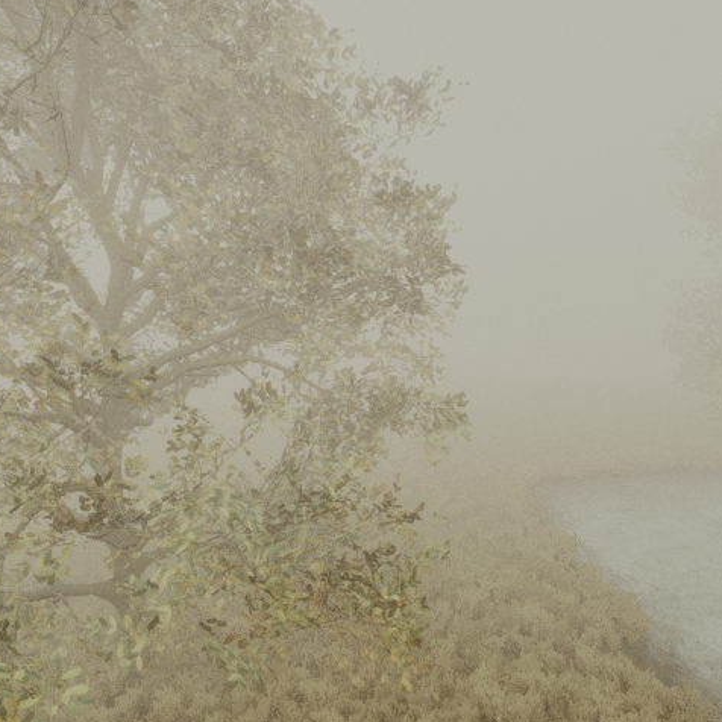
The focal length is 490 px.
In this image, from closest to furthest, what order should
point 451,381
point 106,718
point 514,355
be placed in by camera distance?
point 106,718, point 451,381, point 514,355

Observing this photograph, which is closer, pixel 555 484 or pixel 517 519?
pixel 517 519

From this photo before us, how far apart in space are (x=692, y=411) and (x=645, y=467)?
40.0ft

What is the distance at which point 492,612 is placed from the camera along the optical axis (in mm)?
10431

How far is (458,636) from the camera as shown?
355 inches

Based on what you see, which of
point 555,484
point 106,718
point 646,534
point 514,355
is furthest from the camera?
point 514,355

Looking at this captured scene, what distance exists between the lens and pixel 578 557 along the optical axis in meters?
12.8

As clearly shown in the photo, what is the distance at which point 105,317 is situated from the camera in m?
8.21

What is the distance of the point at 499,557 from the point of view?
12366 millimetres

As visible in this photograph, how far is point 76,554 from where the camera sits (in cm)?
1304

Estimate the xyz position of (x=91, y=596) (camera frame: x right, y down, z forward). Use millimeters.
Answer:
(-6196, 5488, 11659)

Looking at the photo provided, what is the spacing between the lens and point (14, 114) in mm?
5317

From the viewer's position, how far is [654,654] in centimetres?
904

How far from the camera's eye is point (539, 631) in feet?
31.1

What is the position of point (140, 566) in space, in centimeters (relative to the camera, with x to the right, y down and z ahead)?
(-372, 351, 850)

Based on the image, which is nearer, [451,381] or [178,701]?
[178,701]

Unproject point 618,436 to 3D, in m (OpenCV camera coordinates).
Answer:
(13.59, 3.98, 24.68)

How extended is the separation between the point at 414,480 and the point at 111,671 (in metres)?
11.7

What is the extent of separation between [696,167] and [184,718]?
28.2 m

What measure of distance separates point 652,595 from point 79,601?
13.6 m

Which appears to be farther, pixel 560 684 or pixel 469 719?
pixel 560 684
